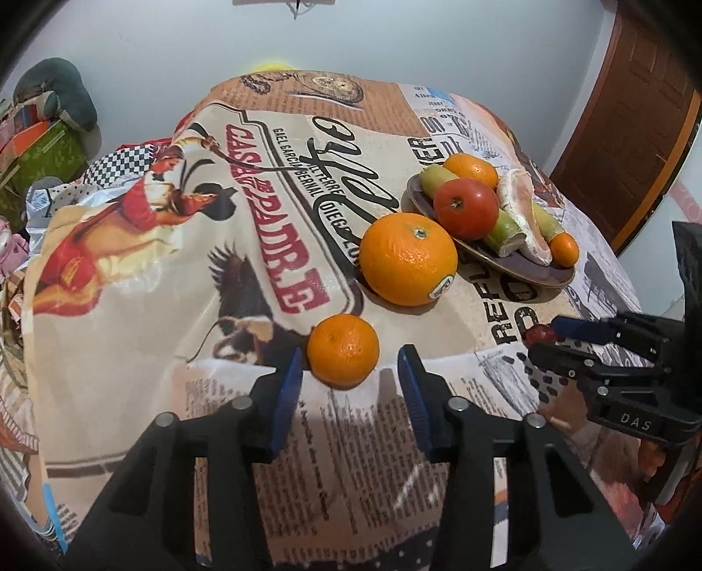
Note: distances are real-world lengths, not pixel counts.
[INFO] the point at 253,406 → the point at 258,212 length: 6.5 in
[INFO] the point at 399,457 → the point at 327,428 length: 1.6 in
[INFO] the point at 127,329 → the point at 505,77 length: 72.6 in
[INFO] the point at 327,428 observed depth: 4.6 in
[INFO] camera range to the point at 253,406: 2.9 in
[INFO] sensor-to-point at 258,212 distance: 7.9 in
